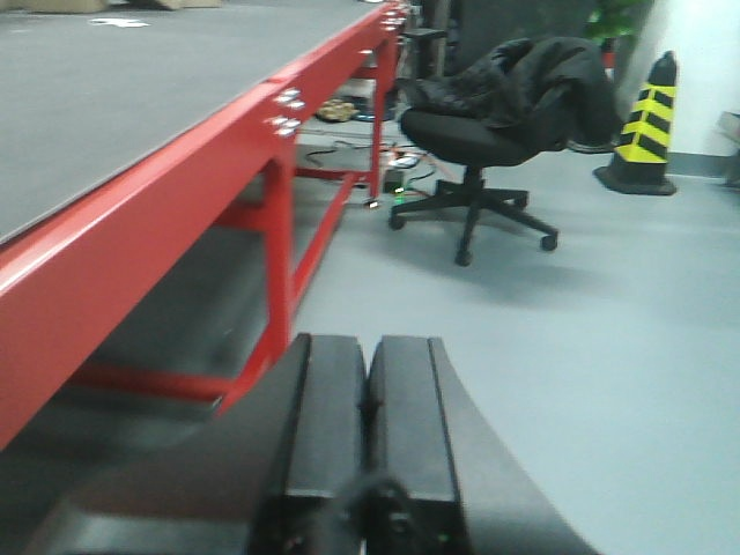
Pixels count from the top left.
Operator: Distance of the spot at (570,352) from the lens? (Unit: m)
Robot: 1.62 m.
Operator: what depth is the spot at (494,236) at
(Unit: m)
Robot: 2.25 m.
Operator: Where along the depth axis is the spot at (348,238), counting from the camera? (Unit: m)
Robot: 2.18 m.
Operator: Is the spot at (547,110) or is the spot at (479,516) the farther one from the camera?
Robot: The spot at (547,110).
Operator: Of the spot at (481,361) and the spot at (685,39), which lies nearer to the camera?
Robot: The spot at (481,361).
